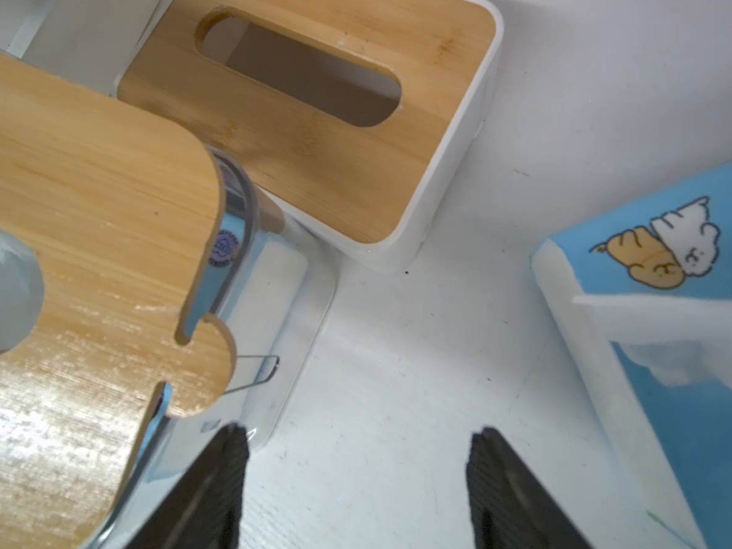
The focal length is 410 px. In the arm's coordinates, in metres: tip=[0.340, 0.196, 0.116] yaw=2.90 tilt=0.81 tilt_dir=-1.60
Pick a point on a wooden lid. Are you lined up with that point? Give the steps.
Wooden lid: at (347, 171)
Going straight down, the gripper lands at: (401, 403)
Offset right in the picture ≈ -0.013 m
Offset up in the picture ≈ 0.090 m
Picture right, in the arm's axes = (cos(yaw), sin(yaw)) = (cos(2.90), sin(2.90)) = (-0.971, 0.239)
Picture up, in the arm's axes = (-sin(yaw), cos(yaw)) = (-0.239, -0.971)
Move = offset right × picture right + offset up × picture up = -0.013 × (-0.971, 0.239) + 0.090 × (-0.239, -0.971) = (-0.009, -0.090) m
New position = tip + move = (0.340, 0.196) + (-0.009, -0.090) = (0.331, 0.106) m
Distance to move = √((-0.009)² + (-0.090)²) = 0.090 m
Lined up (within 0.02 m)? 0.090 ≥ 0.02, so no
